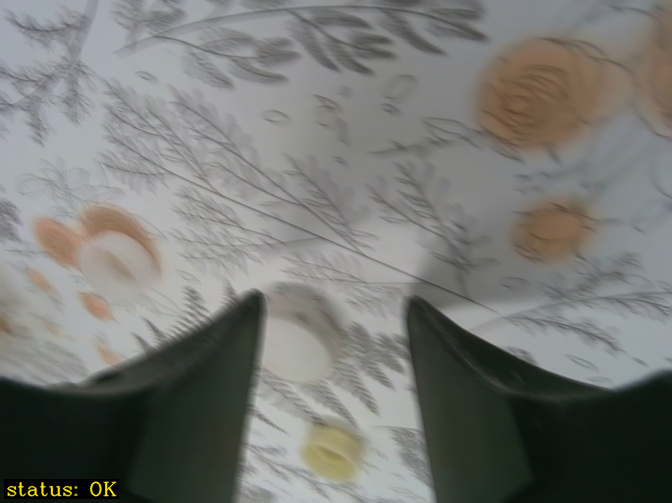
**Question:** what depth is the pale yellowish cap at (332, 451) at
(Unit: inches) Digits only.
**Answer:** 8.3

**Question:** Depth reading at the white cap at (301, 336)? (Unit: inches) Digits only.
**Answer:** 7.0

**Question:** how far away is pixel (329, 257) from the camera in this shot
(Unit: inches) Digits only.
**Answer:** 6.0

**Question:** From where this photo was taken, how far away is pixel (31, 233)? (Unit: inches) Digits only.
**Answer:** 8.1

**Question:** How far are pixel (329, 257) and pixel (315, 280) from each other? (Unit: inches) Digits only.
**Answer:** 0.5

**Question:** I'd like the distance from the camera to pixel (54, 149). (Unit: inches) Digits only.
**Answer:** 6.6

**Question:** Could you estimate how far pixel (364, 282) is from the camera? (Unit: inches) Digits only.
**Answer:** 6.0

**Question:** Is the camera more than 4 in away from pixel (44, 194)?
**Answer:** yes

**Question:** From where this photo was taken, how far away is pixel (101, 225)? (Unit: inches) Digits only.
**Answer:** 7.3

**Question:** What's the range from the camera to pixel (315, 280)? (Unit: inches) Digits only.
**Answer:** 6.3

